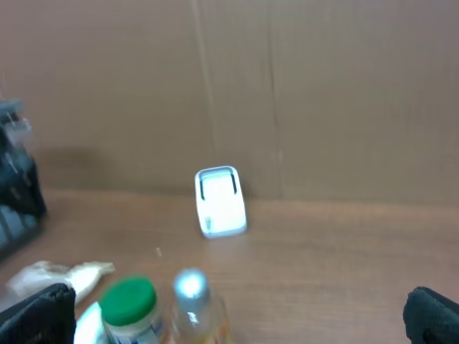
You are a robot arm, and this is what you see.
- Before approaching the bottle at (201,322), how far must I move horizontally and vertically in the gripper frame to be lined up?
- left 4.6 cm; down 17.8 cm
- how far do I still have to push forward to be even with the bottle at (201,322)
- 15.5 cm
